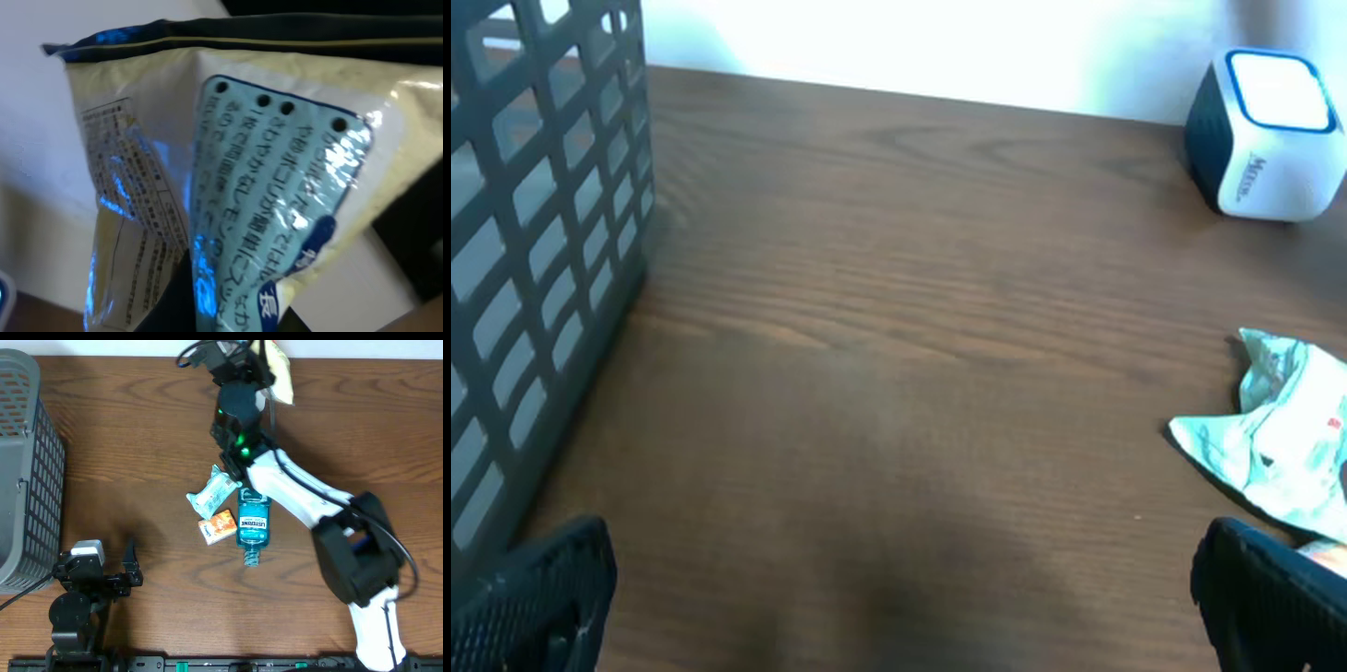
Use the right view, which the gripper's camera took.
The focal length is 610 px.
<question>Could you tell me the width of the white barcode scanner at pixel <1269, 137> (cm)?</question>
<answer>11.6cm.</answer>
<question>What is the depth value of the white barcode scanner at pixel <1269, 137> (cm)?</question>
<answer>41.6cm.</answer>
